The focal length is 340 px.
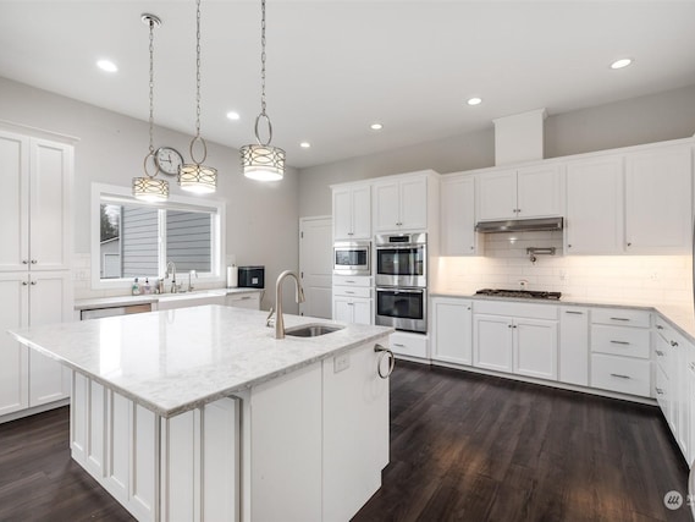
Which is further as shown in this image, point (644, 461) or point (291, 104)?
point (291, 104)

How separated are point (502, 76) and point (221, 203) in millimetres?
3894

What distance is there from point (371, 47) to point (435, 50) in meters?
0.51

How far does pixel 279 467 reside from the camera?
4.42ft

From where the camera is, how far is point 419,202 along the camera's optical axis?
13.8 ft

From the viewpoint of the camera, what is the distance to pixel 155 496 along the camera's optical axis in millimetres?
1597

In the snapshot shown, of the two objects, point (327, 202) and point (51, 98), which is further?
point (327, 202)

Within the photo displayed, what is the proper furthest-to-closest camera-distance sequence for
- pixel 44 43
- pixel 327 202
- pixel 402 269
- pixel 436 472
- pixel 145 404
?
pixel 327 202, pixel 402 269, pixel 44 43, pixel 436 472, pixel 145 404

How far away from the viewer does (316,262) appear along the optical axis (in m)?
6.12

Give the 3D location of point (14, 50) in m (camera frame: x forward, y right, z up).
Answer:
(2.85, -2.62, 1.66)

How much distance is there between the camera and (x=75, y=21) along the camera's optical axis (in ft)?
8.14

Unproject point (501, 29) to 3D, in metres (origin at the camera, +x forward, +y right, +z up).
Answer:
(2.45, 1.12, 1.68)

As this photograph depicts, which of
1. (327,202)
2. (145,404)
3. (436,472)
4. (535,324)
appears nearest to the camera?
(145,404)

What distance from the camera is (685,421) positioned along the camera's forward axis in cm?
199

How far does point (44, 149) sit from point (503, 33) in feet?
12.5

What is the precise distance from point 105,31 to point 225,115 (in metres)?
1.51

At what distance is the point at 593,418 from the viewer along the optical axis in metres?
2.74

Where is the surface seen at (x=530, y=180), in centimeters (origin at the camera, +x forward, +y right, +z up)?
(368, 202, 88)

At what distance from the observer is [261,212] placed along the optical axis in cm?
568

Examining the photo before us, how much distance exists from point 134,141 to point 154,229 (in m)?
1.07

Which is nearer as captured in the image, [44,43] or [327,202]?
[44,43]

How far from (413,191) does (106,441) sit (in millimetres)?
3646

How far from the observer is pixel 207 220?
200 inches
